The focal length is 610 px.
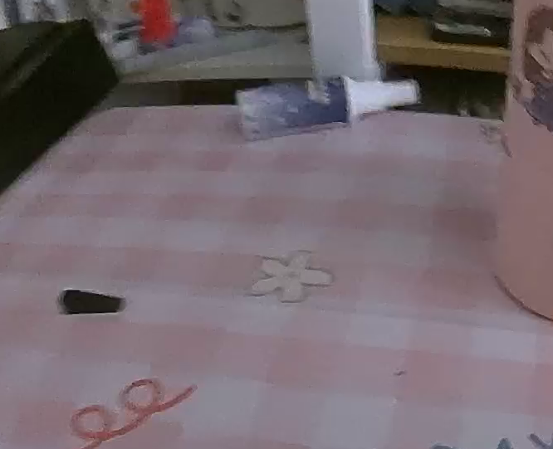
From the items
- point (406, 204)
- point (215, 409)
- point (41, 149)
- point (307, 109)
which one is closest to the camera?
point (215, 409)

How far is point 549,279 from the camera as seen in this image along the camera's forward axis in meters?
0.23

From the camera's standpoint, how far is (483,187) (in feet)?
1.09

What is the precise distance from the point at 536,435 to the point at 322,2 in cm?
30.9

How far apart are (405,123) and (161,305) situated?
0.681ft

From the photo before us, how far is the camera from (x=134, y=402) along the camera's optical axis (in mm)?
243

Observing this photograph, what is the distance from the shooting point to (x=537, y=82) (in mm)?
202

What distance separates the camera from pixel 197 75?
53.8 cm

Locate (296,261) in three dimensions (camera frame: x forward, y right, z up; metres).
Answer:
(0.301, 0.009, -0.018)

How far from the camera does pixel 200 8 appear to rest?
60.5cm

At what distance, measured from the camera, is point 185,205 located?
0.36m

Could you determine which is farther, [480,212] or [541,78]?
[480,212]

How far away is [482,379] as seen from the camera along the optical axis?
0.740 ft

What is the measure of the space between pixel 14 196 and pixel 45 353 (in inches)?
6.97

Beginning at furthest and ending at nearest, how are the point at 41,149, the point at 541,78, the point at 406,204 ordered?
1. the point at 41,149
2. the point at 406,204
3. the point at 541,78

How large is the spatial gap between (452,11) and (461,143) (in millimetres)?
111

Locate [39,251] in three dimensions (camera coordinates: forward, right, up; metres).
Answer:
(0.348, -0.140, -0.012)

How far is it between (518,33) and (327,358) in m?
0.15

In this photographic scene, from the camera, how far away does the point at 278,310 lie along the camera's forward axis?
274 mm

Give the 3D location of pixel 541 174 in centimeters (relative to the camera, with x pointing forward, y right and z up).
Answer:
(21.7, 9.7, 2.1)

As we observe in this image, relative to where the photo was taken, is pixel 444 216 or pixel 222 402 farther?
pixel 444 216

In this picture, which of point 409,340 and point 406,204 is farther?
point 406,204

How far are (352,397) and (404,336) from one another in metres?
0.04
